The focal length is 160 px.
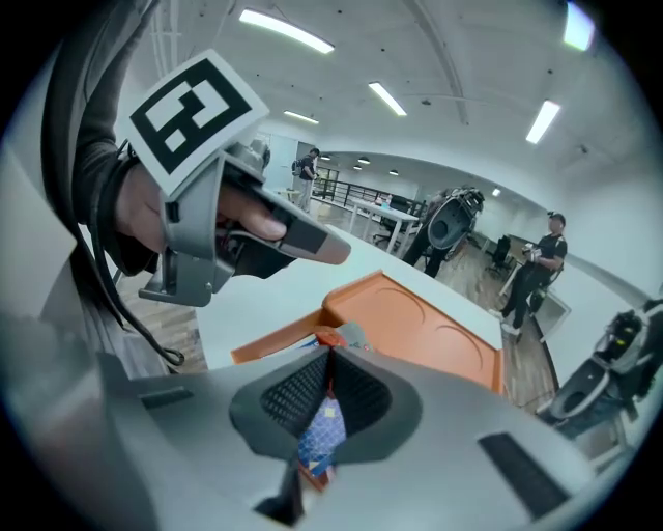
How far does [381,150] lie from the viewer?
12.946 feet

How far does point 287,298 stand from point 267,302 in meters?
0.04

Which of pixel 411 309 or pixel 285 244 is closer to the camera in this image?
pixel 285 244

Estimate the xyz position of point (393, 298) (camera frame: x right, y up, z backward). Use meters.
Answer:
(0.092, -0.046, -0.232)

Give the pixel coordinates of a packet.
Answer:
[319,432]

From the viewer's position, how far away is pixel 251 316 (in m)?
0.24

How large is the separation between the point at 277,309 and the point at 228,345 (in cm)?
10.3

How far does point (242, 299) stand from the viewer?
10.57 inches

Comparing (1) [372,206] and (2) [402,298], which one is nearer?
(2) [402,298]

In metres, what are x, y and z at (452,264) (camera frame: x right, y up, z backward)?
(2.615, 0.082, -2.971)

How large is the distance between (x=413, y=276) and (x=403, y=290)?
0.27 metres

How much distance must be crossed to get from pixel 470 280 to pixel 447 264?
587mm

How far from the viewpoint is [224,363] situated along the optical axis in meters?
0.17

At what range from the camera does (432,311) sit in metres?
0.22

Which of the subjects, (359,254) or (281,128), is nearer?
(359,254)

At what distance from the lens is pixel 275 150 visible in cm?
444.4

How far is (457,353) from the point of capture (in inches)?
6.10

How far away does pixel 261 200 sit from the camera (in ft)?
0.29
